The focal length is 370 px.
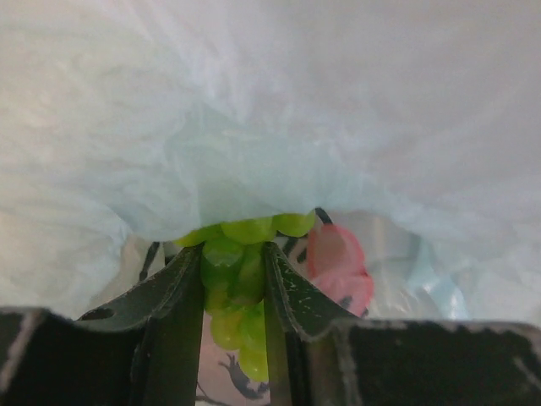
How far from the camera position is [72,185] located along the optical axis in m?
0.18

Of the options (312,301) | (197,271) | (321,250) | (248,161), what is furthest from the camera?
(321,250)

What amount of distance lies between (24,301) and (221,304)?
0.399ft

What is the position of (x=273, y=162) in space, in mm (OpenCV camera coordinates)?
(1, -18, 164)

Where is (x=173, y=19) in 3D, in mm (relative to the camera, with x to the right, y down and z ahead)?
(-45, -84, 165)

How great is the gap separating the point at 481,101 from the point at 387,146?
0.157 feet

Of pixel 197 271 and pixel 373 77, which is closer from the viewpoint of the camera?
pixel 197 271

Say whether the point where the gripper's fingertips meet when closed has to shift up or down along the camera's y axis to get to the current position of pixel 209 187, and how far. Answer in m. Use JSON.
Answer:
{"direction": "up", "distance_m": 0.025}

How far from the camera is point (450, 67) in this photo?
0.17m

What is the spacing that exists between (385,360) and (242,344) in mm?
124

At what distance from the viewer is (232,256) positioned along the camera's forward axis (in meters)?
0.14

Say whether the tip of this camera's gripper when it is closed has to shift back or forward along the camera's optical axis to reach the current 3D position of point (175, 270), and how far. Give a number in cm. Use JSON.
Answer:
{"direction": "back", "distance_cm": 4.4}

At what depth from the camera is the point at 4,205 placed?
0.18 m

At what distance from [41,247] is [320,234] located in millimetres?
143

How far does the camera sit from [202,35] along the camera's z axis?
0.17m

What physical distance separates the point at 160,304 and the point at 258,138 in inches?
3.95

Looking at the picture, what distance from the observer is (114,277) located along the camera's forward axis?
192mm

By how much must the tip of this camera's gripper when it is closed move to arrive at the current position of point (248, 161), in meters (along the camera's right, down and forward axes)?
(0.004, -0.037, 0.014)

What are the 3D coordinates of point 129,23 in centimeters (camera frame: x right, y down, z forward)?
(-6.6, -8.4, 16.8)

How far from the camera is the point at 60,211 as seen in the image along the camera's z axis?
0.592 ft

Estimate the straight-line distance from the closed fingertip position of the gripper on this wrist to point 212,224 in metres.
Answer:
0.02

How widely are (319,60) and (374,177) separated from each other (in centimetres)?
6.1

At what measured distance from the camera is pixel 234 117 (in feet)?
0.54

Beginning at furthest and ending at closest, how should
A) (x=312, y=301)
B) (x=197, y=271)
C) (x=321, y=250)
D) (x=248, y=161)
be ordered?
(x=321, y=250) → (x=248, y=161) → (x=197, y=271) → (x=312, y=301)

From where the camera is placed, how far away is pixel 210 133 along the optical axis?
16.5 cm

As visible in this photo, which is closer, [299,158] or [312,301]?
[312,301]
